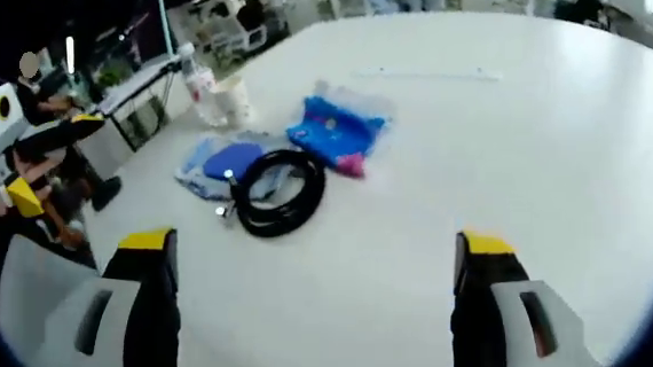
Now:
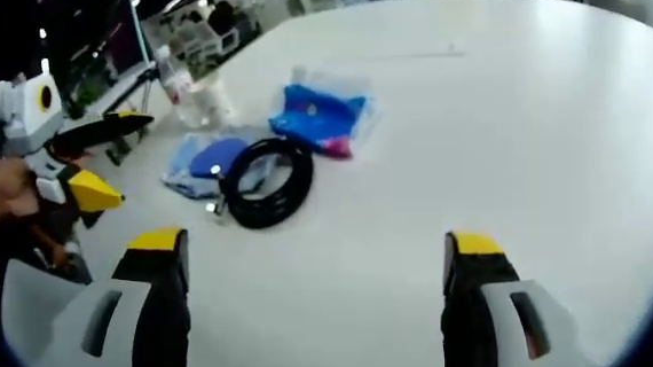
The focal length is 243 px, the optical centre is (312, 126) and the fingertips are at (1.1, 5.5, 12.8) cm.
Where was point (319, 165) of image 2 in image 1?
[332, 179]
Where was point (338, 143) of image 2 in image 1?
[352, 162]
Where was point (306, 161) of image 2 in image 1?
[318, 175]
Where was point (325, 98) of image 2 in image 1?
[345, 114]
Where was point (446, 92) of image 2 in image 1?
[466, 116]
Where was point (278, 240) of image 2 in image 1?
[286, 250]
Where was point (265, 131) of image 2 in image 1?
[281, 140]
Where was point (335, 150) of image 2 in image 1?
[348, 168]
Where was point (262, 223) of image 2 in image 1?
[271, 232]
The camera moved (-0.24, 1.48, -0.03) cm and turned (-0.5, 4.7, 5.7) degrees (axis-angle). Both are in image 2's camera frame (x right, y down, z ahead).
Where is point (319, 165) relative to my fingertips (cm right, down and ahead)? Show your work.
Match in image 1: (332, 179)
Lens distortion: too large to triangulate
Depth by eye ~ 27.1 cm
Right of the camera = (x - centre x) * depth / focal length = (319 - 312) * 27.1 / 243 = 0.8 cm
Down from the camera = (y - centre y) * depth / focal length = (165 - 126) * 27.1 / 243 = 4.3 cm
From the fingertips = (right, down, depth) - fingertips = (0.8, 4.3, 27.1) - (1.1, 5.5, 12.8) = (-0.3, -1.2, 14.3) cm
Between the fingers? no
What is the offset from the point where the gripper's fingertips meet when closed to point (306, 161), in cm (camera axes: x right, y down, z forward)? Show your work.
Match in image 1: (318, 175)
Lens distortion: too large to triangulate
Depth by eye ~ 25.7 cm
Right of the camera = (x - centre x) * depth / focal length = (306 - 312) * 25.7 / 243 = -0.6 cm
Down from the camera = (y - centre y) * depth / focal length = (161 - 126) * 25.7 / 243 = 3.7 cm
From the fingertips = (right, down, depth) - fingertips = (-0.6, 3.7, 25.7) - (1.1, 5.5, 12.8) = (-1.7, -1.8, 12.9) cm
Between the fingers? no
